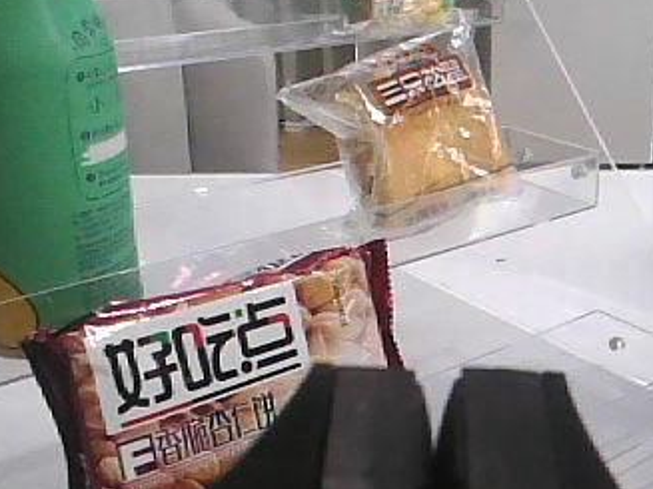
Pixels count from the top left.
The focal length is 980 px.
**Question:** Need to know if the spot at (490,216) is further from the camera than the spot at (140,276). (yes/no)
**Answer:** yes

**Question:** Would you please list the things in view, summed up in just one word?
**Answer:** Groceries

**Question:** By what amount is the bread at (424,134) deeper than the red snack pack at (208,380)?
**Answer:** around 113 mm

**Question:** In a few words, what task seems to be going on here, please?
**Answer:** Picking or placing a packaged snack

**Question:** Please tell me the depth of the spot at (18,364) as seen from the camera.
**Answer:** around 382 mm

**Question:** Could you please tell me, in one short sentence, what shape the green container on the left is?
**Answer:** It is roughly cylindrical, with a rounded shoulder.

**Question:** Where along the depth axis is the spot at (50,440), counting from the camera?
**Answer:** around 521 mm

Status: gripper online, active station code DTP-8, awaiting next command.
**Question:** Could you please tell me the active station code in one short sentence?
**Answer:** The active station code is DTP-8.

